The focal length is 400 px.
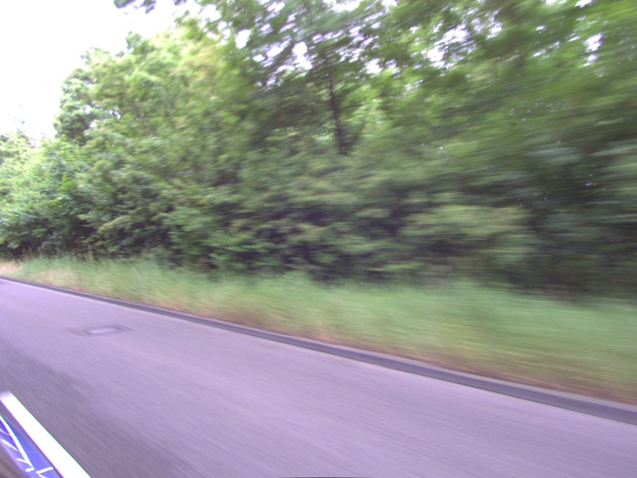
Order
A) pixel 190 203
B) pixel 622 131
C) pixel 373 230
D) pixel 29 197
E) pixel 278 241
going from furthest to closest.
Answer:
pixel 29 197 > pixel 190 203 > pixel 278 241 > pixel 373 230 > pixel 622 131

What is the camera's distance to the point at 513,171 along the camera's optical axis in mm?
6398

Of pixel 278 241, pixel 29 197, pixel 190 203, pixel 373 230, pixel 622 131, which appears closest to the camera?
pixel 622 131

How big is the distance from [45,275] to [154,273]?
25.2 ft

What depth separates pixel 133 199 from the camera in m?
12.7

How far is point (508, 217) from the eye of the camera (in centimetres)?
588

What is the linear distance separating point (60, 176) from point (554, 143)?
18.4 meters

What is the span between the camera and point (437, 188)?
708 centimetres

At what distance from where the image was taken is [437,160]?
22.2 ft

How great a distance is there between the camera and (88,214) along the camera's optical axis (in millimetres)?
16145

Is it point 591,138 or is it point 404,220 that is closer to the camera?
point 591,138

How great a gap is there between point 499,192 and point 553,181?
2.89 feet

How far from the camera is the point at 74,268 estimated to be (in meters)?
15.2

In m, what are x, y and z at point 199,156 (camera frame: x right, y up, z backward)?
(-3.09, 2.08, -10.42)

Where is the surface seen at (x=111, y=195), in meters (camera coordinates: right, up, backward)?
(-7.23, 1.48, -14.04)

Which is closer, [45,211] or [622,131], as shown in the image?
[622,131]

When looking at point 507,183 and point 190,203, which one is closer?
point 507,183

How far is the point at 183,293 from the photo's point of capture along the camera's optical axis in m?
9.07

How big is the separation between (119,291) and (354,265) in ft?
21.5

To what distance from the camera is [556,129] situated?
5.68 m

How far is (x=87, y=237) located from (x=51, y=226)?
2830 mm

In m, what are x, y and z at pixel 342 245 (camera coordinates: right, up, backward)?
(0.51, -0.15, -8.41)

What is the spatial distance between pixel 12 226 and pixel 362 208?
20498mm
